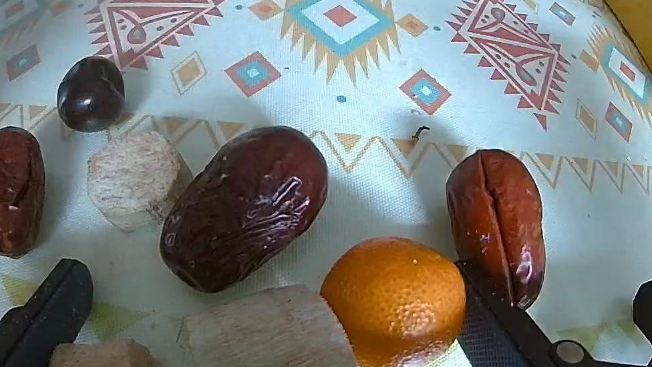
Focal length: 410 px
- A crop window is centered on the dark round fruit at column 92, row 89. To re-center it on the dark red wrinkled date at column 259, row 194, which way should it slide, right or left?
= right
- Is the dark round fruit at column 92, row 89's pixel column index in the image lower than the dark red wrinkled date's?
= yes
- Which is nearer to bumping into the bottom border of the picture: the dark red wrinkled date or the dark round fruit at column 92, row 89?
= the dark red wrinkled date
